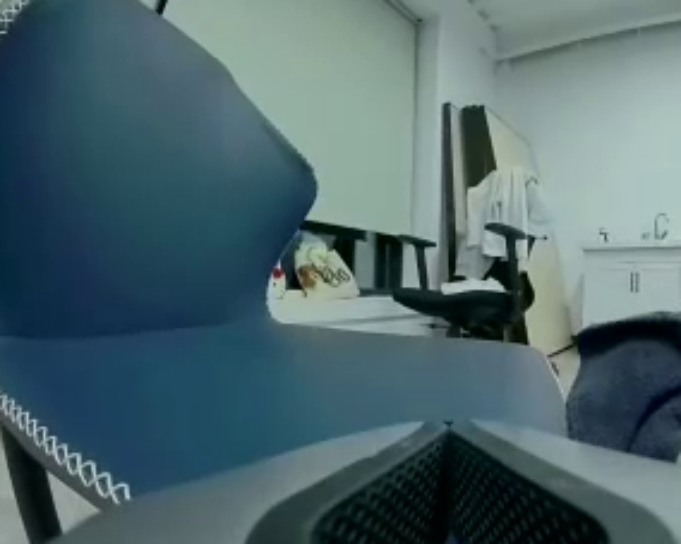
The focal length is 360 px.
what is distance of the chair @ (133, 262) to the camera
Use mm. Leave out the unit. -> 401
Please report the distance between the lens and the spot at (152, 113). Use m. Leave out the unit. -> 0.399
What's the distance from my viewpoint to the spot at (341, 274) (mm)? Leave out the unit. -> 2053
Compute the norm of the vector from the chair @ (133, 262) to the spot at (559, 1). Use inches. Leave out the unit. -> 139.8
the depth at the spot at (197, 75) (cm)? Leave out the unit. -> 47.3
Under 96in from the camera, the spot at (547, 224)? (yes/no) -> yes
